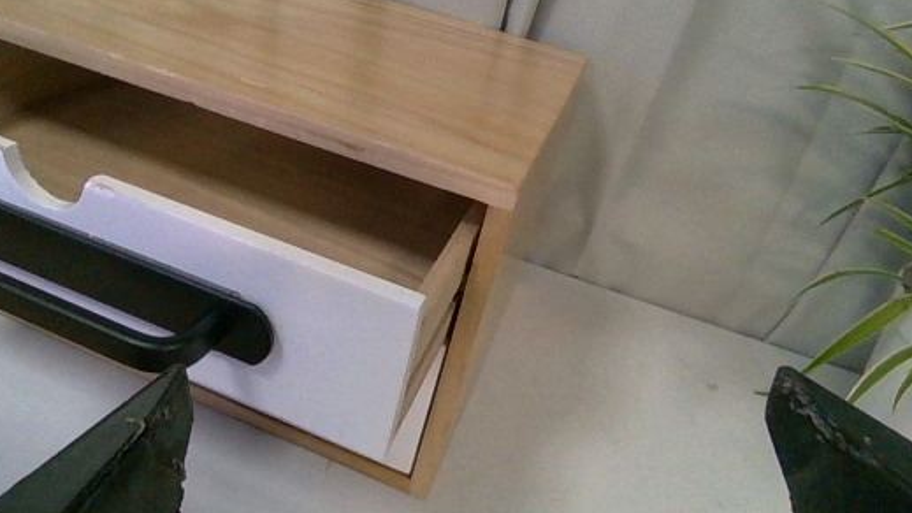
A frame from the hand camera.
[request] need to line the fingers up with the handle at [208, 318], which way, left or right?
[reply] My answer: left.
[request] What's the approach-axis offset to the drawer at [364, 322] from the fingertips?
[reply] Looks like 121 millimetres.
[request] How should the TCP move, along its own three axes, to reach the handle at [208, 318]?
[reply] Measured from the fingertips in the gripper frame, the handle at [208, 318] lies 83 millimetres to the left, 89 millimetres down and 130 millimetres forward.
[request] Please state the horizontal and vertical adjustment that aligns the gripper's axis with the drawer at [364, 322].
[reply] It's 25 millimetres to the left and 83 millimetres down.
